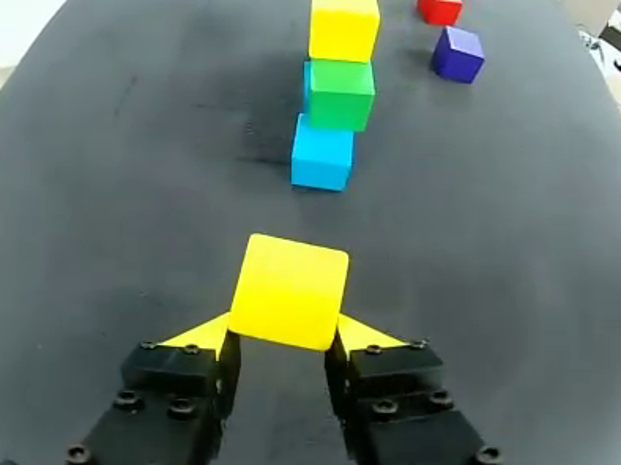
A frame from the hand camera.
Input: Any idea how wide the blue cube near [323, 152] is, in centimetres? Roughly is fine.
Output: 3 centimetres
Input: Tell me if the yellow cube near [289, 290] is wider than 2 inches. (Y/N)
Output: N
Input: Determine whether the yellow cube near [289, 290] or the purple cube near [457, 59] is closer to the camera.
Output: the yellow cube
